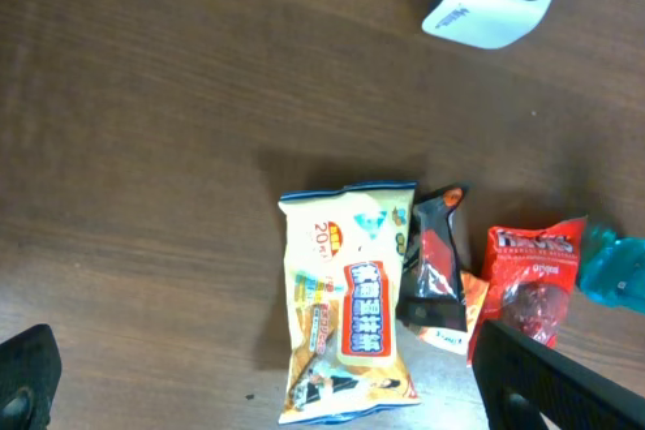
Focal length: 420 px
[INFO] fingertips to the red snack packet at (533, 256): 15.5 in
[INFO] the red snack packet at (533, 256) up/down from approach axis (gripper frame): down by 6.0 in
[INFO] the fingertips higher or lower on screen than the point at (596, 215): lower
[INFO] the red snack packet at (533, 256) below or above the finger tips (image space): above
